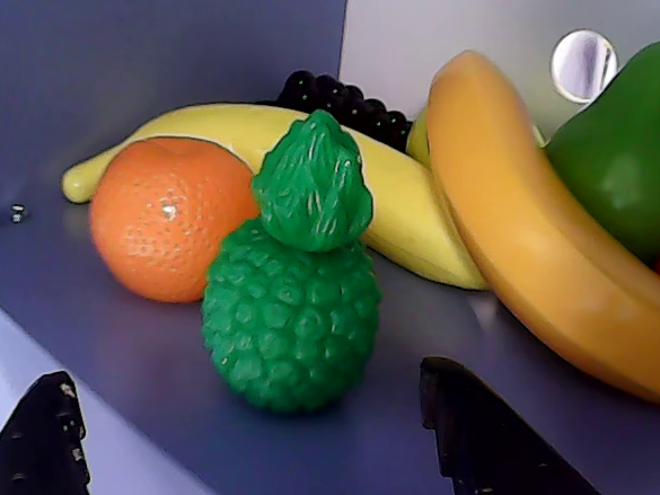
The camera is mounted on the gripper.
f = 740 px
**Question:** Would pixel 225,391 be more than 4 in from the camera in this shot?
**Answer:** Yes.

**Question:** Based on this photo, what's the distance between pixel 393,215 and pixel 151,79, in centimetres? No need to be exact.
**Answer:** Around 14 cm.

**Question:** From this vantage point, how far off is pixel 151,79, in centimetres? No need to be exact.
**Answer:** Around 33 cm.

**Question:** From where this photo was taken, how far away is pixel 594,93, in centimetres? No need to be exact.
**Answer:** Around 33 cm.

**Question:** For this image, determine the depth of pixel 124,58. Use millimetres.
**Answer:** Around 311 mm.

